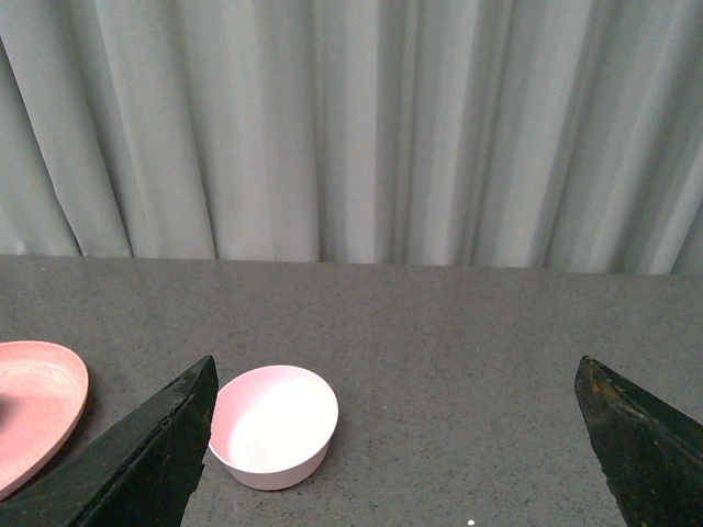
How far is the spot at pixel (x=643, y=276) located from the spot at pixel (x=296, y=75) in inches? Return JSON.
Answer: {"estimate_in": 24.3}
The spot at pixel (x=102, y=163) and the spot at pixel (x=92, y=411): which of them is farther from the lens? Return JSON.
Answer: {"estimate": "spot at pixel (x=102, y=163)"}
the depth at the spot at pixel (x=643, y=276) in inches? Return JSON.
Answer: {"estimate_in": 27.4}
